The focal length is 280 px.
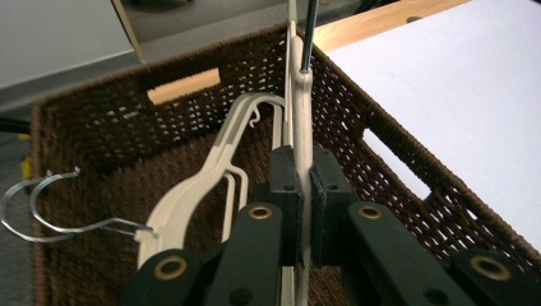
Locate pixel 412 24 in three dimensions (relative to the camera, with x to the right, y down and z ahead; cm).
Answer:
(27.3, -24.7, 52.8)

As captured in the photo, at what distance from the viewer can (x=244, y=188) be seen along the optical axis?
1.005ft

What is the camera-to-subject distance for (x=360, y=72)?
44.6 cm

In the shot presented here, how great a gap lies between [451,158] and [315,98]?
19.7 cm

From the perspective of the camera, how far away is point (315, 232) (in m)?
0.084

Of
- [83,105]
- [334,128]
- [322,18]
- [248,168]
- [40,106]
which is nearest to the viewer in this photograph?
[40,106]

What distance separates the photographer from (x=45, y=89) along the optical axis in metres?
1.242

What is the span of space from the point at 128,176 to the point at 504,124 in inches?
19.93

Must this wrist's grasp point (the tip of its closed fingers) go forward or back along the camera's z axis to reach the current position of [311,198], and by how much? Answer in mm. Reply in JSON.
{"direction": "back", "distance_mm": 25}

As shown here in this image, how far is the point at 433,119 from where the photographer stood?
15.44 inches

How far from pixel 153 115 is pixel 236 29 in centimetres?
140.2

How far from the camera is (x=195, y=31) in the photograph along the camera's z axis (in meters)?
1.528

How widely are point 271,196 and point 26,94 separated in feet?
5.227

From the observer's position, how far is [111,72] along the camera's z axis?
132.2 centimetres

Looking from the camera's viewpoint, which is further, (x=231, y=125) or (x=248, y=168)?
(x=248, y=168)

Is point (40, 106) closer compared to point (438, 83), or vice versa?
point (40, 106)

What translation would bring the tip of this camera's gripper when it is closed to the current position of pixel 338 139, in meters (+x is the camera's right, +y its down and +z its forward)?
(0.066, -0.022, 0.197)

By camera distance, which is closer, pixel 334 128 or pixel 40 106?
pixel 40 106

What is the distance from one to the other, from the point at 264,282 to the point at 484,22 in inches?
27.72

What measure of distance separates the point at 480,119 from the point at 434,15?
0.274 metres

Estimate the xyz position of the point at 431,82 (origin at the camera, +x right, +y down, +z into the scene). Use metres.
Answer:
(0.255, -0.112, 0.436)

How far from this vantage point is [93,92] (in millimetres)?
249

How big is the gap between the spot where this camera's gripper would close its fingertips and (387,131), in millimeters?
152

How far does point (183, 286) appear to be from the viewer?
0.053m

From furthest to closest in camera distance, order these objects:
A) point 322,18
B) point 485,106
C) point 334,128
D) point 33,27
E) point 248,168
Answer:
point 322,18 → point 33,27 → point 485,106 → point 248,168 → point 334,128

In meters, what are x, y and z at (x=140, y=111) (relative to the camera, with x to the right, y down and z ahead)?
(-0.137, -0.044, 0.290)

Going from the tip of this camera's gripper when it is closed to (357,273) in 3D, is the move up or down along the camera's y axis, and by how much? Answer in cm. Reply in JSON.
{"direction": "down", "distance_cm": 2.3}
